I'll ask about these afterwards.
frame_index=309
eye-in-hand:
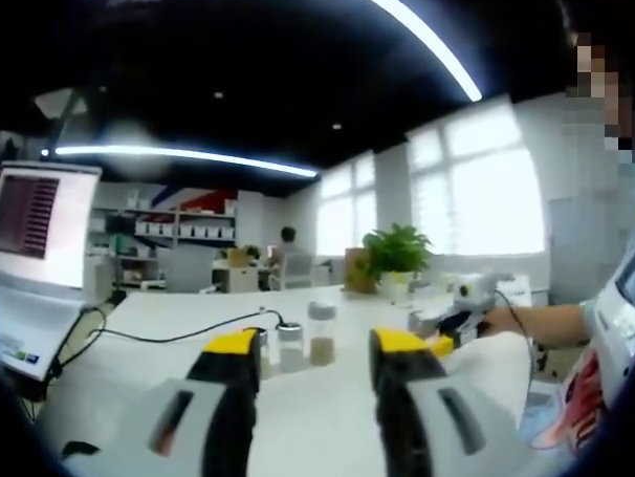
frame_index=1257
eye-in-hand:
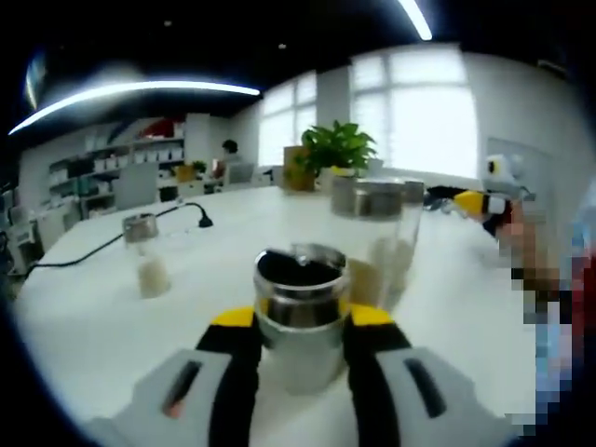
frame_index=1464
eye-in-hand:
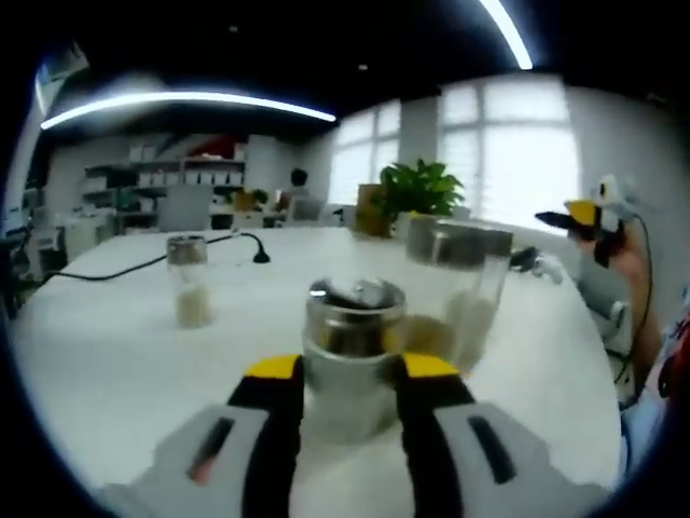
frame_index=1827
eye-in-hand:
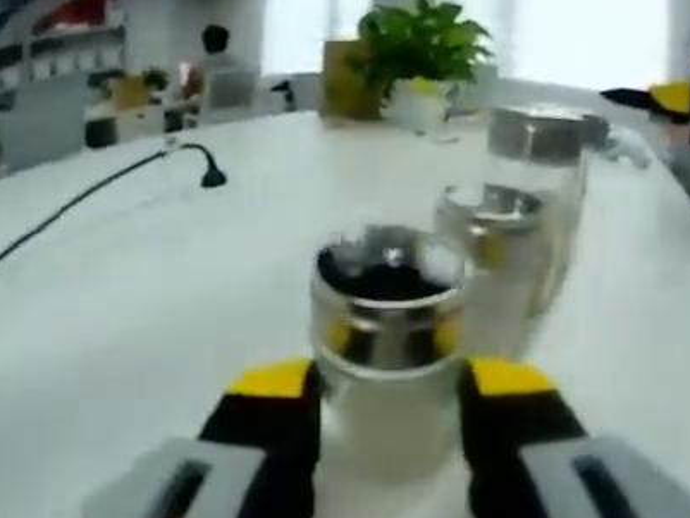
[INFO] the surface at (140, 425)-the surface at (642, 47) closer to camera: The surface at (140, 425)
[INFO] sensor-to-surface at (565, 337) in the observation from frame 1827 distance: 0.18 metres
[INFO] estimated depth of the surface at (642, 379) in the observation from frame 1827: 0.13 metres
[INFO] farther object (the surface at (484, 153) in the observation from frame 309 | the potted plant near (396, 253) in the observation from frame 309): The surface at (484, 153) in the observation from frame 309
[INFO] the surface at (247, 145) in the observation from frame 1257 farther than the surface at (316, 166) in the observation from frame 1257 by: 3.62 metres
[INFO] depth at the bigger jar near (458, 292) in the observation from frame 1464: 0.11 metres
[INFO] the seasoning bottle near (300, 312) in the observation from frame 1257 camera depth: 0.07 metres
